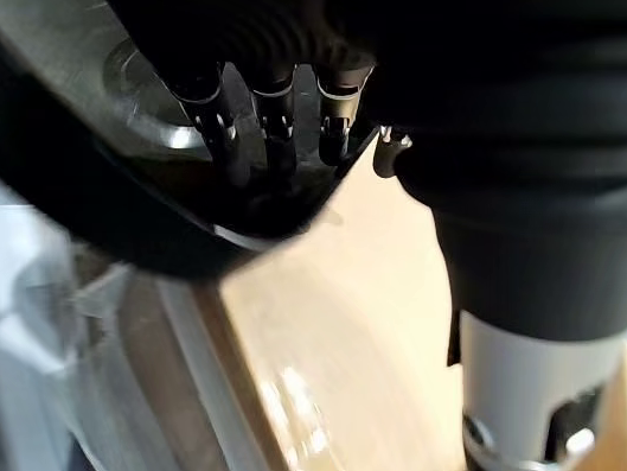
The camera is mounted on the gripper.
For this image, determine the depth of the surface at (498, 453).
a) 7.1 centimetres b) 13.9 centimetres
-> a
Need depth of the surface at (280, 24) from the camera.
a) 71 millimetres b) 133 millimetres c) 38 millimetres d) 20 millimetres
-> a
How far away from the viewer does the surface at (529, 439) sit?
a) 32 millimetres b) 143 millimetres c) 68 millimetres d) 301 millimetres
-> c
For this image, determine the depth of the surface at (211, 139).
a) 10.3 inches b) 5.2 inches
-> b
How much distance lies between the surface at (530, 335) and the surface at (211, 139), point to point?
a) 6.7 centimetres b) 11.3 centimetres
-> b
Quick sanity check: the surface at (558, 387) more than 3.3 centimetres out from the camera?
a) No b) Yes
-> b
